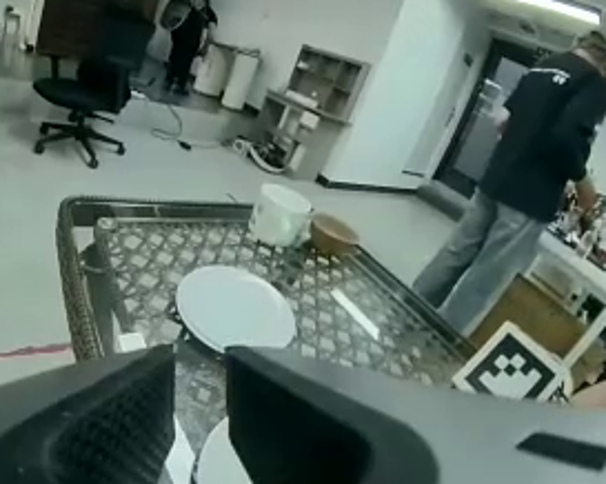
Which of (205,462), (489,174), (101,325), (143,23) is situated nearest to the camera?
(205,462)

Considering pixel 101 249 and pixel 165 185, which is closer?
pixel 101 249

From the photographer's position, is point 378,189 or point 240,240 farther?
point 378,189

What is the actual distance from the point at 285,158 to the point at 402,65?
158.2 centimetres

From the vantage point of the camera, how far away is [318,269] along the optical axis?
0.664 m

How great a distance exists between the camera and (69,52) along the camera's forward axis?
342.2cm

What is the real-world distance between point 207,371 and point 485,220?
150.6cm

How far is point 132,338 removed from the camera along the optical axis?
1.123 ft

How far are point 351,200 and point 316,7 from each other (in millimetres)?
2221

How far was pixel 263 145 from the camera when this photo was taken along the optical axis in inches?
135.87

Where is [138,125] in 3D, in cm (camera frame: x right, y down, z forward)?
(-151.6, -109.2, 276.7)

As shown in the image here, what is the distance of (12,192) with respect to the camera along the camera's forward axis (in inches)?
49.56

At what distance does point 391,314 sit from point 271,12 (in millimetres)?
4370

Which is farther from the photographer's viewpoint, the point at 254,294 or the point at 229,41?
the point at 229,41

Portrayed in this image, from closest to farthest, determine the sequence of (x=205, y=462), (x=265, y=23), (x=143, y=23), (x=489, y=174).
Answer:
(x=205, y=462) → (x=489, y=174) → (x=143, y=23) → (x=265, y=23)

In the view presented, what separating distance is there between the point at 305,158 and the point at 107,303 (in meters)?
3.119

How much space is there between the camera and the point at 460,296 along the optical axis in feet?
5.267

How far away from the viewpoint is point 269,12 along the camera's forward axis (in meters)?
3.764

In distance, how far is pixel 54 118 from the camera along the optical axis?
2.180 meters

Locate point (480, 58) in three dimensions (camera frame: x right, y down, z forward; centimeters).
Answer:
(273.4, -249.2, 447.5)

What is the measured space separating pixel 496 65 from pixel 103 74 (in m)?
5.354

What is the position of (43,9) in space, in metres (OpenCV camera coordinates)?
(-3.002, -2.808, 2.616)

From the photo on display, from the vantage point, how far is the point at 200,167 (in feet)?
8.578
